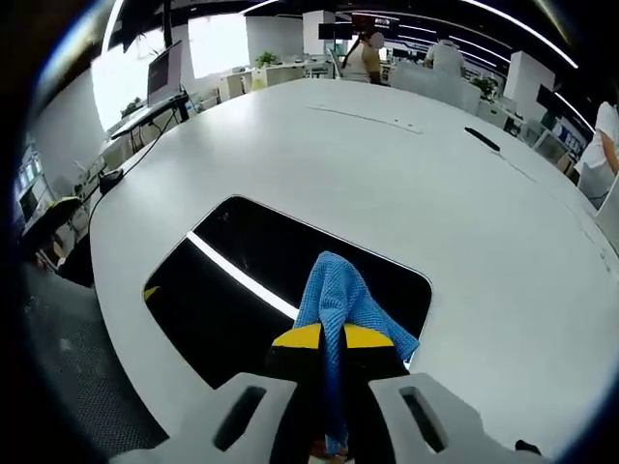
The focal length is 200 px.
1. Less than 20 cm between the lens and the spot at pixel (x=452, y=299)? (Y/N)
Y
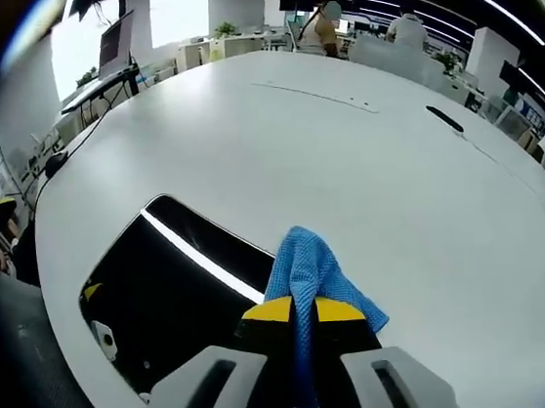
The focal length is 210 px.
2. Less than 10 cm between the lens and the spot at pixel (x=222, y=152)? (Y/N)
N
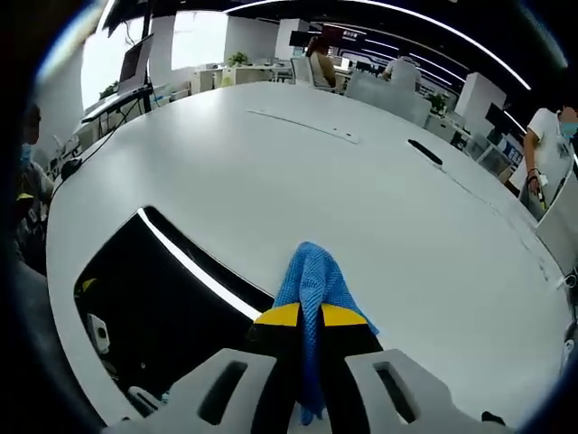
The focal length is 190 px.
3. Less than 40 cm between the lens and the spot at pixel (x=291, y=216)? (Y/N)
Y
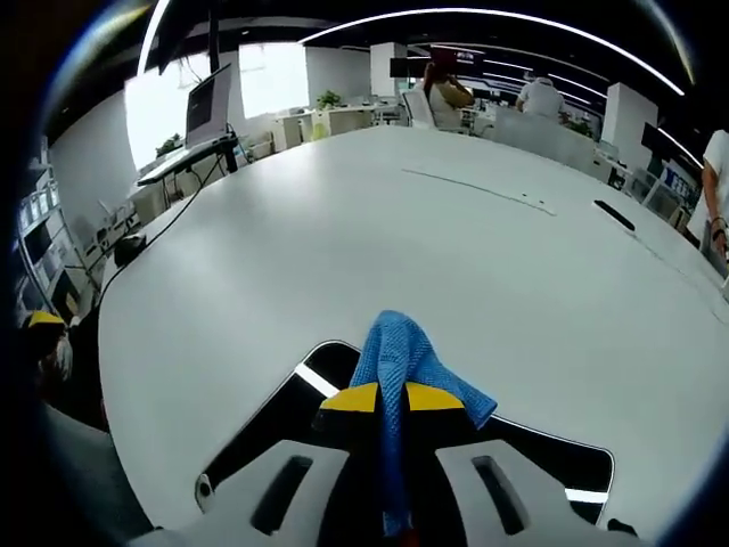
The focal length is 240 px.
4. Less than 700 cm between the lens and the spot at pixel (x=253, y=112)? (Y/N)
Y
